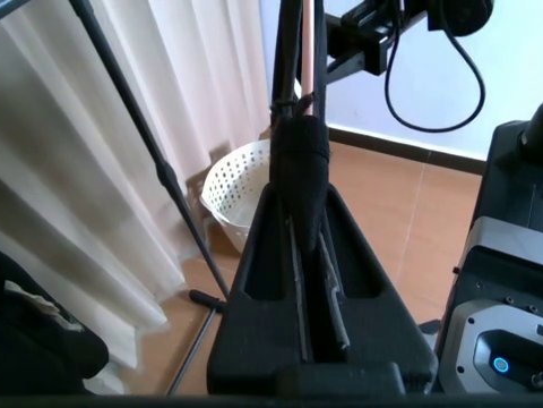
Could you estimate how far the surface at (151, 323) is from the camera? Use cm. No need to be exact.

133cm

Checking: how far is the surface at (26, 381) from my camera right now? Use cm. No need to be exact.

34cm

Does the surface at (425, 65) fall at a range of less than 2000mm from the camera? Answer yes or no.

Yes

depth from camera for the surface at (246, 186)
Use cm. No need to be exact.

159cm

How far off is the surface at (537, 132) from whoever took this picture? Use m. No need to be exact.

0.52m

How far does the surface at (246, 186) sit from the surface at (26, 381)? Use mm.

1274mm

